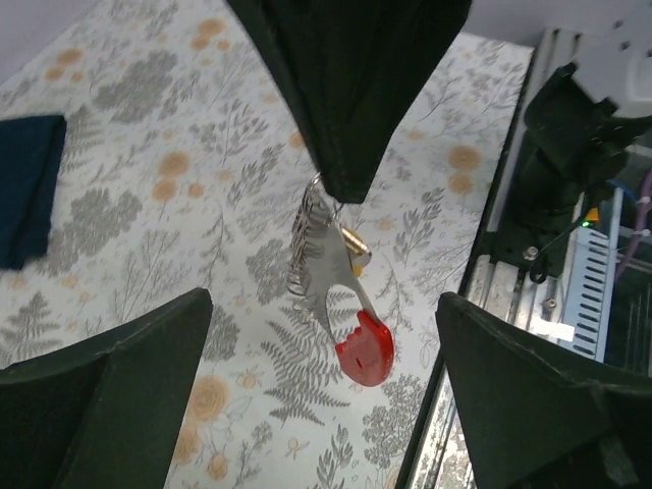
**camera distance: the red tag near (367,351) less than the spot at (347,411)? Return a boolean.**
True

**How far is the yellow-headed key near (355,245) from me, looking through this camera? I need it in m.**
0.168 m

**Less than 1 m from the camera: is that where the spot at (56,18) is? Return a boolean.**
True

